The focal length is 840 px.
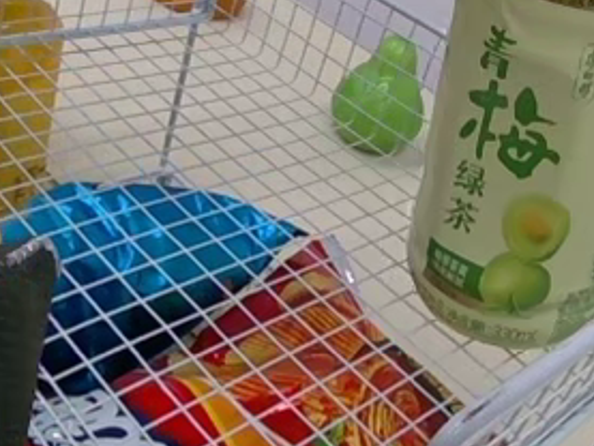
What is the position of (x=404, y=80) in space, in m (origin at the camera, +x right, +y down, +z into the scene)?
(0.078, -0.104, 0.613)

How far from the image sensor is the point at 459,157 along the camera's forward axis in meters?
0.215

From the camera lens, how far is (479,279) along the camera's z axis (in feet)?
0.743

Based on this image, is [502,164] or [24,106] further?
[24,106]

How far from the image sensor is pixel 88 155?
518mm

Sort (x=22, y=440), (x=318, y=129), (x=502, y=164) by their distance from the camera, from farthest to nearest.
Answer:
(x=318, y=129), (x=502, y=164), (x=22, y=440)

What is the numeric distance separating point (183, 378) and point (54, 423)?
1.85 inches

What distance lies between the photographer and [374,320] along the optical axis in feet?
1.121

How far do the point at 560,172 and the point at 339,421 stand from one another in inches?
4.91

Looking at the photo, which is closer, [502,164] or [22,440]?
[22,440]

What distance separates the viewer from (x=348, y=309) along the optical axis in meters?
0.347

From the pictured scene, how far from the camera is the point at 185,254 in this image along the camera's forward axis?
1.137 feet

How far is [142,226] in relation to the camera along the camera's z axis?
34.5 cm

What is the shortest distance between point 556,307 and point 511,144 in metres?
0.050

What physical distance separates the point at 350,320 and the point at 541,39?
16.9 cm

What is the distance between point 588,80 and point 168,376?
179mm

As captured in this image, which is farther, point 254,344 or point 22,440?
point 254,344

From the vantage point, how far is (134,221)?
34.3 cm

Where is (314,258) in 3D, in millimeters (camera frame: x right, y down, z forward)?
(7, 15, 364)

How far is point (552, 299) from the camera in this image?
22.4 centimetres

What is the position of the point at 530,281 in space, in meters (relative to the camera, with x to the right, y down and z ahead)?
(0.061, 0.015, 0.221)

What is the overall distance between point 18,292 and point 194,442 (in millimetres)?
196

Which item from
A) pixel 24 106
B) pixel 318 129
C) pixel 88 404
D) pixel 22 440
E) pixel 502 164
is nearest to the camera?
pixel 22 440
